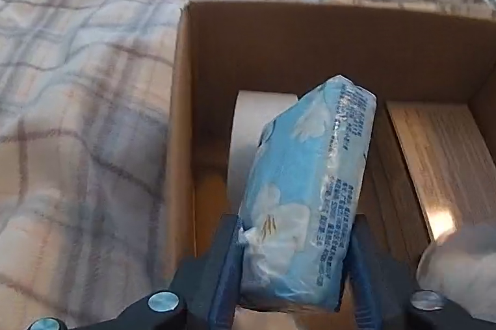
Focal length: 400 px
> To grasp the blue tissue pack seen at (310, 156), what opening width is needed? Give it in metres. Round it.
0.03 metres.
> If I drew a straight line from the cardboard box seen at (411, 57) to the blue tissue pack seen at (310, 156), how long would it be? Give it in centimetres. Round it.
15 centimetres.
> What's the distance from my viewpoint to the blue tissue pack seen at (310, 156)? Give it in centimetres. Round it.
11 centimetres.
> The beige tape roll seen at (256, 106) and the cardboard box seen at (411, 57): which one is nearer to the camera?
The beige tape roll.
